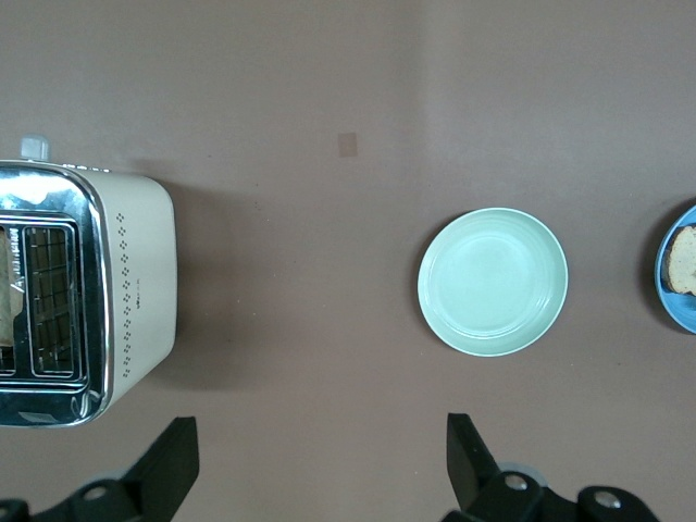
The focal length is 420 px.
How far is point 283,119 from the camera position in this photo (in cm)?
53.3

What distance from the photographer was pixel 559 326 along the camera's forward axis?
0.58 meters

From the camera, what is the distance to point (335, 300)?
1.873 feet

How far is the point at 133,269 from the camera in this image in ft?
1.39

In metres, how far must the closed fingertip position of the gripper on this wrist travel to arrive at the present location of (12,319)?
0.37

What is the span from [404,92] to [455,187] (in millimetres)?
137

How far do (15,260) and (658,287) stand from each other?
734 millimetres

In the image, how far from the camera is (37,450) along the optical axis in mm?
590

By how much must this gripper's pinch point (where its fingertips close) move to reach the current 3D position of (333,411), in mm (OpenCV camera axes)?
(-15, 144, 431)

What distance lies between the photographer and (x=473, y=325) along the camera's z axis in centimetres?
57.1

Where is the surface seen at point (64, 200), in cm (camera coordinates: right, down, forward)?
(-24.9, -5.6, 36.3)

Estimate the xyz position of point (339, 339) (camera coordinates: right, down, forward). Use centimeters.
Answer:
(-1.6, 10.2, 57.9)

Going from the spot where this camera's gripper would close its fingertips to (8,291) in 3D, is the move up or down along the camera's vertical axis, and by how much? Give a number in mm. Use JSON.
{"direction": "up", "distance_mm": 38}

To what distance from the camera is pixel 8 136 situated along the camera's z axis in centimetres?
52.7

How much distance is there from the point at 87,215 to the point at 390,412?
44.7 centimetres

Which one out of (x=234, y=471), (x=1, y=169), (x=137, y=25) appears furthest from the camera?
(x=234, y=471)

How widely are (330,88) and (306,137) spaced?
6.7cm

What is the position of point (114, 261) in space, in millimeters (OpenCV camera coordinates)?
(-221, -4, 391)

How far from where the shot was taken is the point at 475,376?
593 millimetres

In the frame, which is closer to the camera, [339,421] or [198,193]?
[198,193]

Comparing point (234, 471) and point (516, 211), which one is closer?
point (516, 211)

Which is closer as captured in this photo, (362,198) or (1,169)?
(1,169)

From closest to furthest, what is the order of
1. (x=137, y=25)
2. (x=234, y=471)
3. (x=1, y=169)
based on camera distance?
(x=1, y=169) → (x=137, y=25) → (x=234, y=471)

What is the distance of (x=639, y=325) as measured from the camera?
0.59 meters

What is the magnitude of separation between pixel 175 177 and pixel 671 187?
655 mm

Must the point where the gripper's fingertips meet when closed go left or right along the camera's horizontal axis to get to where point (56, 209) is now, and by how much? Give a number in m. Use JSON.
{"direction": "left", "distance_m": 0.247}

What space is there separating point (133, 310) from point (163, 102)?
270 millimetres
